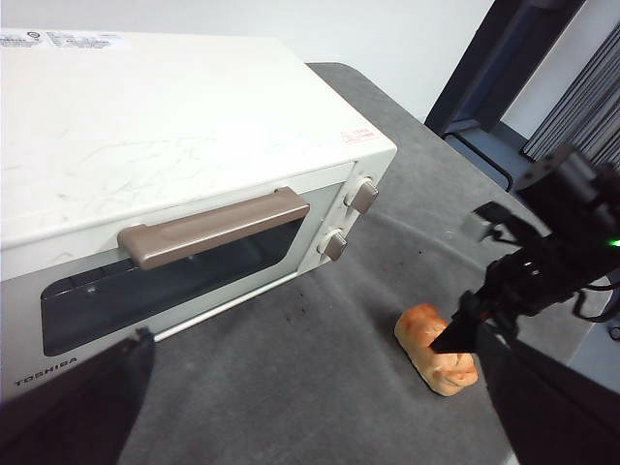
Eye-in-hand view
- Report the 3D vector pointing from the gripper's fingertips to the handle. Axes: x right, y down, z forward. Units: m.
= [-0.092, -0.023, 0.134]
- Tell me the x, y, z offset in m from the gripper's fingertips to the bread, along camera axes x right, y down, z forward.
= [0.139, 0.122, 0.352]
